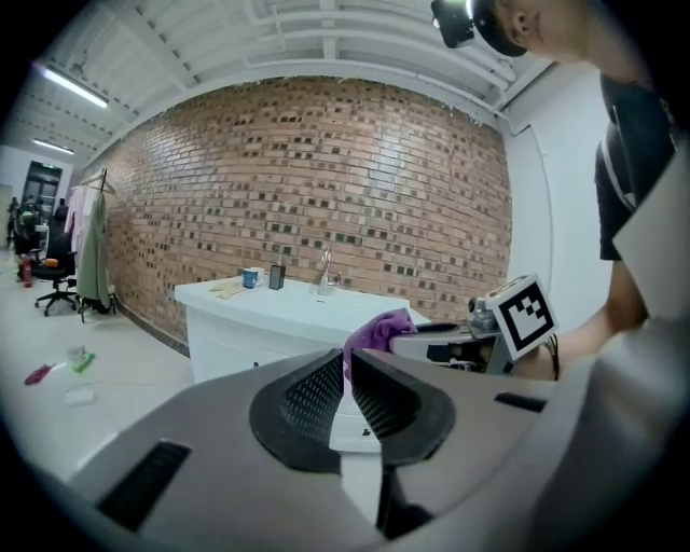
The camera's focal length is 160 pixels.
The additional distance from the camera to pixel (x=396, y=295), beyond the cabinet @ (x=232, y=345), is 474 mm.
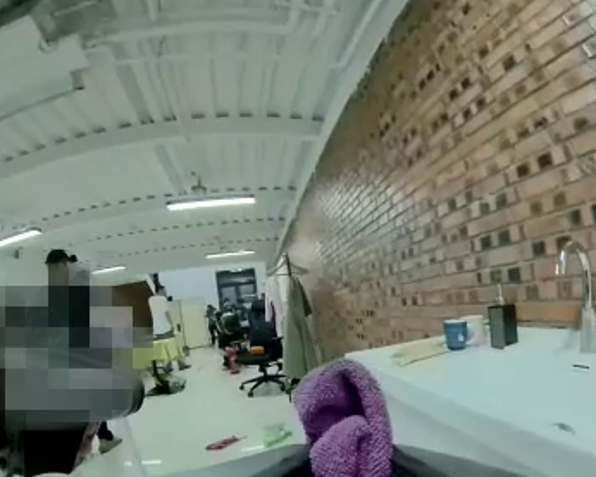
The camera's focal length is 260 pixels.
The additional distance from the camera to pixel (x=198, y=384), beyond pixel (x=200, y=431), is 1515 mm.
